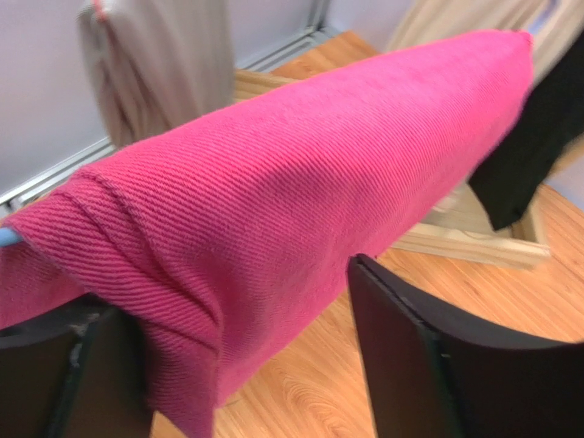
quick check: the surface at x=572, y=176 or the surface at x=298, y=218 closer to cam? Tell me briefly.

Closer: the surface at x=298, y=218

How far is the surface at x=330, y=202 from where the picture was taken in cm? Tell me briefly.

Looks like 12.4 centimetres.

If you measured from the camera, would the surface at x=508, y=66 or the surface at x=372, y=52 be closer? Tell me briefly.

That would be the surface at x=508, y=66.

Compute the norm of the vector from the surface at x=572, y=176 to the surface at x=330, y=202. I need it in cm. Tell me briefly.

approx 67.7 centimetres

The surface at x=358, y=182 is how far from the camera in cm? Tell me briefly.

12.9 centimetres or so.

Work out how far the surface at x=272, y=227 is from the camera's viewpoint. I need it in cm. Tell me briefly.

11.0 centimetres, roughly.

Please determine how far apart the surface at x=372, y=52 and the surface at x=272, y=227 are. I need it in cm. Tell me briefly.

About 74.2 centimetres, straight-line.

